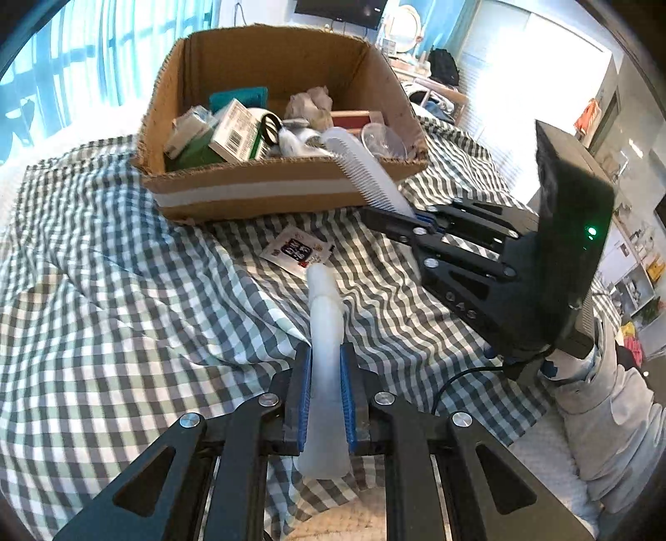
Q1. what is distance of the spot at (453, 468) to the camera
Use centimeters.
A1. About 5.1 cm.

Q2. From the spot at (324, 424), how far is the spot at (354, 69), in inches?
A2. About 17.3 in.

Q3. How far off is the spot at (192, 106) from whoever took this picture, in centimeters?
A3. About 30.8 cm.

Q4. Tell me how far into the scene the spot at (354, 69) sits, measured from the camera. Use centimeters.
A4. About 28.9 cm.

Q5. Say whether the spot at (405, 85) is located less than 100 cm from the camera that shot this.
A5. Nope.

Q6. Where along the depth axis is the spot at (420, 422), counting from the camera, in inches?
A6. About 2.6 in.

